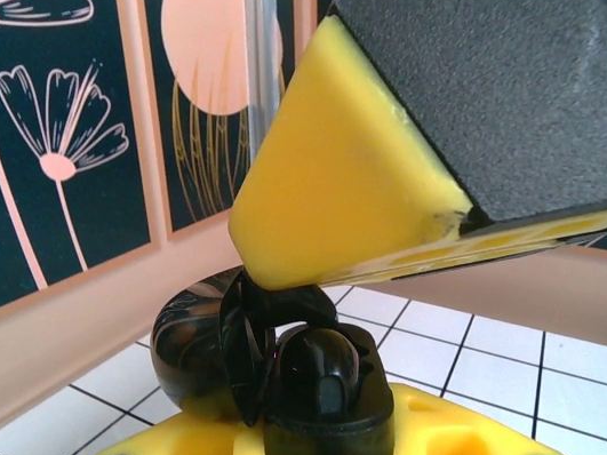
Which one's further back, pixel (456,294) or pixel (382,157)?
Pixel (456,294)
Pixel (294,453) closer than pixel (496,282)?
Yes
Straight-line distance, pixel (64,278) to pixel (496,282), in m?
0.624 m
